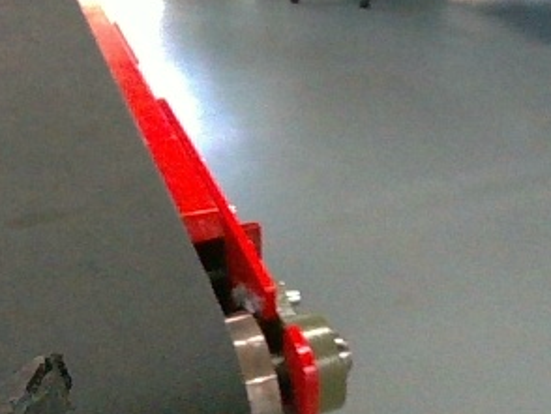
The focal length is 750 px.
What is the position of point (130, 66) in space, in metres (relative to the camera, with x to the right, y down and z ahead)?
(-0.156, -0.151, 0.816)

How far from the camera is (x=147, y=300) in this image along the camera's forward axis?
1.540 ft

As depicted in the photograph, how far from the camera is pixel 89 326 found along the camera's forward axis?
448mm

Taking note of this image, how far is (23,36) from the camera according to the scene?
0.920m

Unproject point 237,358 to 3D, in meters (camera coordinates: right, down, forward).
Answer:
(-0.022, 0.087, 0.435)

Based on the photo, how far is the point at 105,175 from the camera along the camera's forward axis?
0.613 metres

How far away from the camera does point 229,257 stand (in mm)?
548

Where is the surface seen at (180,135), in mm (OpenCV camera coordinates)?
(-84, -63, 673)

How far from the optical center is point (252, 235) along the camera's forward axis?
594 millimetres

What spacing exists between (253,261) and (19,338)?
0.510 feet

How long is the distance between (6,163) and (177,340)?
0.281m

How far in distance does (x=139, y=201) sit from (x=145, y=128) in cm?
13.5

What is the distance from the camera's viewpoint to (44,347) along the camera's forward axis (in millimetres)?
434

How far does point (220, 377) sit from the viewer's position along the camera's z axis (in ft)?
1.395

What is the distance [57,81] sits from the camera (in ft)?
2.604
